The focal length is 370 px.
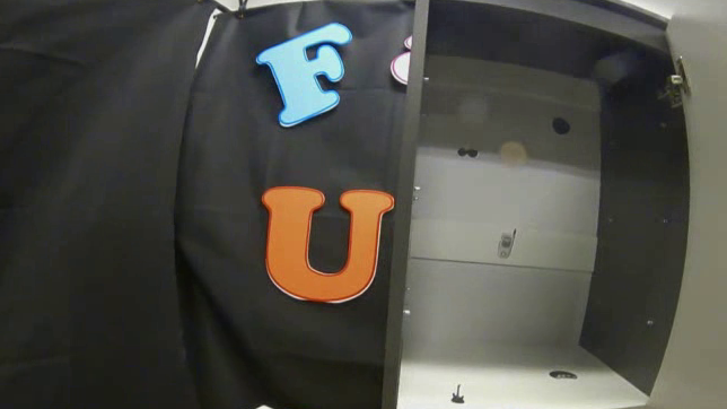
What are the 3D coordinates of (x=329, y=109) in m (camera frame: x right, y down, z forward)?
(-0.088, -0.269, 0.865)

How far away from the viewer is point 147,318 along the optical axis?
2.311ft

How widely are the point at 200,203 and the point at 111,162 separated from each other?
0.269 m

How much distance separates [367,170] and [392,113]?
0.558 feet

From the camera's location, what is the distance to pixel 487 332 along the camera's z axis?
55.7 cm

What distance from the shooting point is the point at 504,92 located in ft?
1.987

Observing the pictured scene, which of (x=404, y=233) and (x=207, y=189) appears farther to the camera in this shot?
(x=207, y=189)

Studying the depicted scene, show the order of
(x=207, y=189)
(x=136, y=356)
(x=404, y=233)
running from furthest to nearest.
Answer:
(x=207, y=189)
(x=136, y=356)
(x=404, y=233)

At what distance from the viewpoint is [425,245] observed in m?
0.587

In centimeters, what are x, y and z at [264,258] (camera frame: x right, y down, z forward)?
(-23.2, 13.4, 81.3)

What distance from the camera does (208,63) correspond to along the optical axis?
89.9 centimetres

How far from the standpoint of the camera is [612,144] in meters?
0.524

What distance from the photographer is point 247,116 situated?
2.905ft

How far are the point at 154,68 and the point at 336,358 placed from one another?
3.010 feet

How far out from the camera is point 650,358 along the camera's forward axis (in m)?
0.316

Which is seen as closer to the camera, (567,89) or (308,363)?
(567,89)

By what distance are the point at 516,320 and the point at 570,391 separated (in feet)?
0.685

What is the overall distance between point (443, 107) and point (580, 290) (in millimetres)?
446

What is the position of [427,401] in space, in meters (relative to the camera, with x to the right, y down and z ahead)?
(0.068, 0.249, 0.344)

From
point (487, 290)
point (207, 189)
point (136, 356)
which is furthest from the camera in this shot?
point (207, 189)

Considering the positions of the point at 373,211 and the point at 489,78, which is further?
the point at 373,211

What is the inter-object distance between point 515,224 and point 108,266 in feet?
2.693

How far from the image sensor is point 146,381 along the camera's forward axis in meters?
0.660
